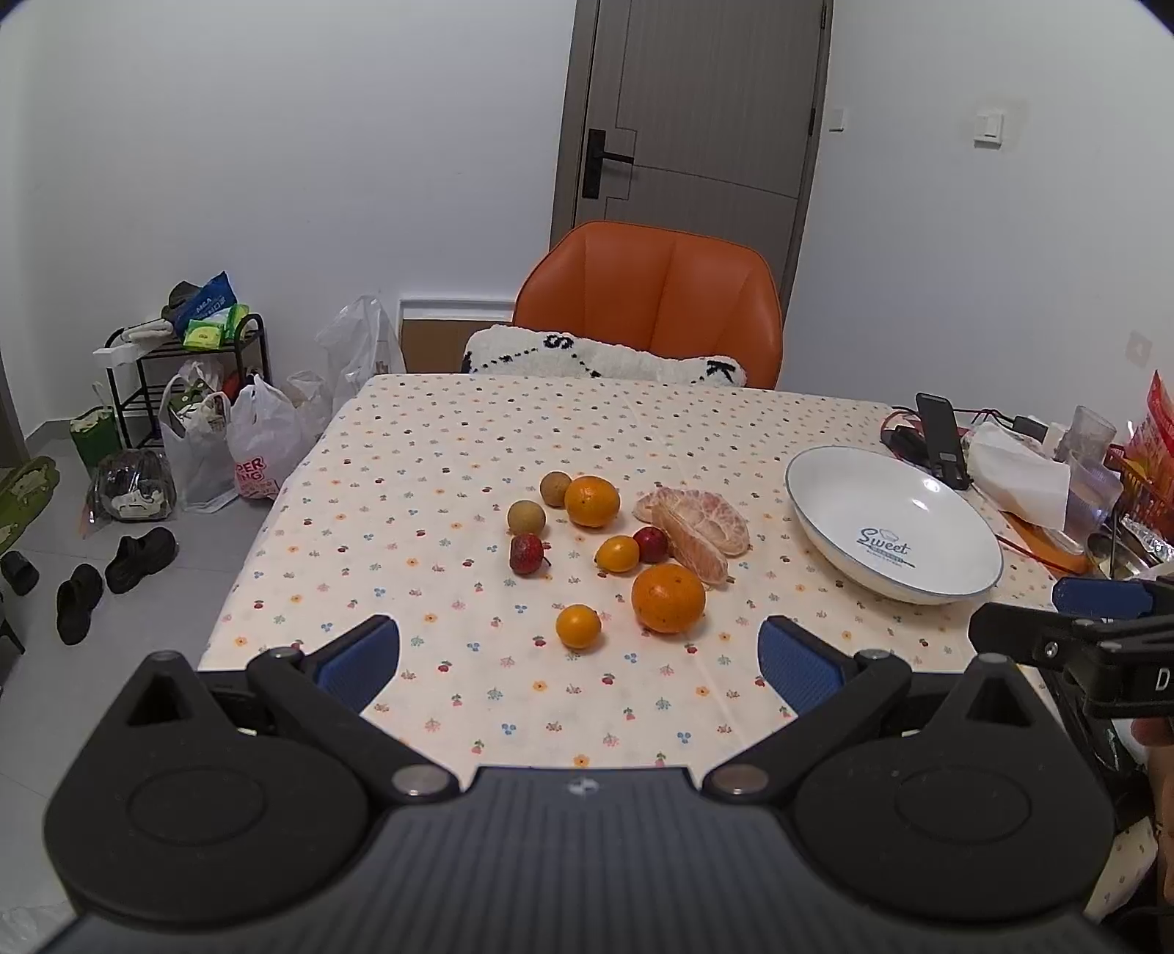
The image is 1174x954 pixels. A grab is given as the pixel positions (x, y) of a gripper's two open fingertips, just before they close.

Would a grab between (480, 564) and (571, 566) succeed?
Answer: Yes

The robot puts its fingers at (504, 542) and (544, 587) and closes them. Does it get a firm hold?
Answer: Yes

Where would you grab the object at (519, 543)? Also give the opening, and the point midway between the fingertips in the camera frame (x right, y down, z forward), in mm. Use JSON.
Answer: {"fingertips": [[494, 561], [558, 564]], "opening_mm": 42, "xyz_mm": [-37, 47, 352]}

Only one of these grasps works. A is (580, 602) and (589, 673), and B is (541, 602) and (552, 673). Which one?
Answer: A

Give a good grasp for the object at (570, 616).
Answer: [[534, 632], [621, 638]]

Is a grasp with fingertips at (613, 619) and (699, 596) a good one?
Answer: Yes

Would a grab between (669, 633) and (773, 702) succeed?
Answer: No

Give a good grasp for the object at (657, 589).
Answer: [[615, 584], [710, 647]]

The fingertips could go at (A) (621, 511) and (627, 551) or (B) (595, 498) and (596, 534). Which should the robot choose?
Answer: B

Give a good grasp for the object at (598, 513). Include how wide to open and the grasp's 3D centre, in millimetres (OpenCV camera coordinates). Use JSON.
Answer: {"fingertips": [[551, 509], [630, 519]], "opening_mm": 59, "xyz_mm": [6, 17, 401]}

